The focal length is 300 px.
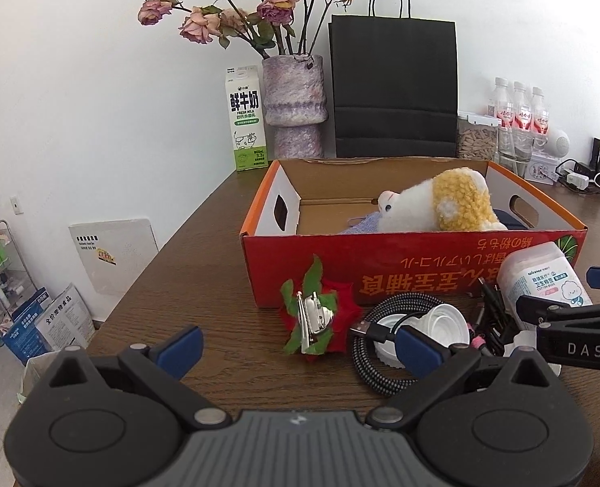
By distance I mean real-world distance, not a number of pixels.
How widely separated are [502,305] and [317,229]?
236mm

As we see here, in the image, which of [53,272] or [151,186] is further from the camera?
[53,272]

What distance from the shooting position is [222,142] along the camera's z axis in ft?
2.397

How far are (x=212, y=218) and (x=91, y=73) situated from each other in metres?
0.716

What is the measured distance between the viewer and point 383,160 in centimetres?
40.5

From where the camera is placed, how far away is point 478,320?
0.657 ft

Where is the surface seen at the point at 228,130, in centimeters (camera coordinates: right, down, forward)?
(-17.9, -28.6, 71.0)

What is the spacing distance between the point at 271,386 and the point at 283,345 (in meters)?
0.038

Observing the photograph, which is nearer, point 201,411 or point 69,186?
point 201,411

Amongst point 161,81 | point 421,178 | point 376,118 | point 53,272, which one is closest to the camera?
point 421,178

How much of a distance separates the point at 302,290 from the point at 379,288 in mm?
66

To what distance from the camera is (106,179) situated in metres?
0.815

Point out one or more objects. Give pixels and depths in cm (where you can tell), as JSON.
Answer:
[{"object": "black paper bag", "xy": [393, 89], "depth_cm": 52.4}, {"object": "milk carton", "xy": [246, 121], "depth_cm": 60.4}, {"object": "white lid", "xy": [440, 327], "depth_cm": 17.6}, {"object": "yellow-and-white plush toy", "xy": [456, 202], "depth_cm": 23.5}, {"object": "coiled braided cable", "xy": [367, 359]}, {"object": "red cardboard box", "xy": [383, 266], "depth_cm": 22.3}]

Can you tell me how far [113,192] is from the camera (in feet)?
2.750

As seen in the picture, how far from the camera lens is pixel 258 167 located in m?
0.657

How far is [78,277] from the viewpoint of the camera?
106.3cm

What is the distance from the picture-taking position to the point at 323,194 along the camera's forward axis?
0.438 metres

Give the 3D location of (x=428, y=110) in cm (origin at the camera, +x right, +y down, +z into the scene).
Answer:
(25.9, -27.0, 52.9)
